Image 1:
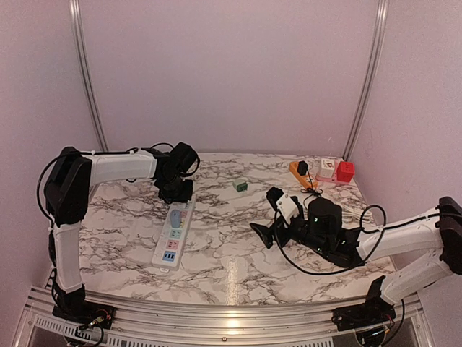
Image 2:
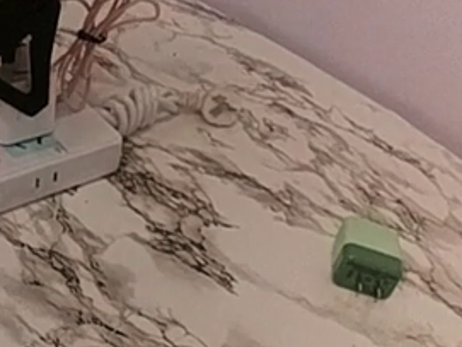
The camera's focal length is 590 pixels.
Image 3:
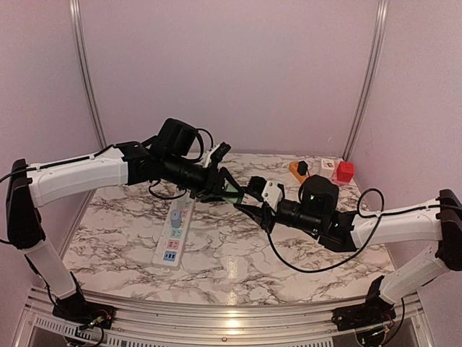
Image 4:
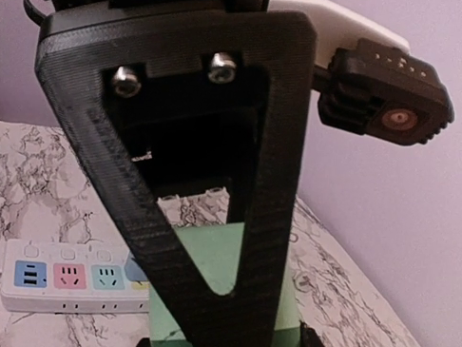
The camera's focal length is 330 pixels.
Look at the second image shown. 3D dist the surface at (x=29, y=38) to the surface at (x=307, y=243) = 22.0cm
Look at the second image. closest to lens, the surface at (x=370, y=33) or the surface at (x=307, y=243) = the surface at (x=307, y=243)
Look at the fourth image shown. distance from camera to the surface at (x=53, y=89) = 5.9cm
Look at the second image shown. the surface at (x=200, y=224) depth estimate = 38.0cm
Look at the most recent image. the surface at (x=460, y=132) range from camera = 48.1cm
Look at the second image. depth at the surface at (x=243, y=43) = 62.7cm
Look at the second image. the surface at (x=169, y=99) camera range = 48.2cm
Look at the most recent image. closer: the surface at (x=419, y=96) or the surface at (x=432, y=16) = the surface at (x=419, y=96)
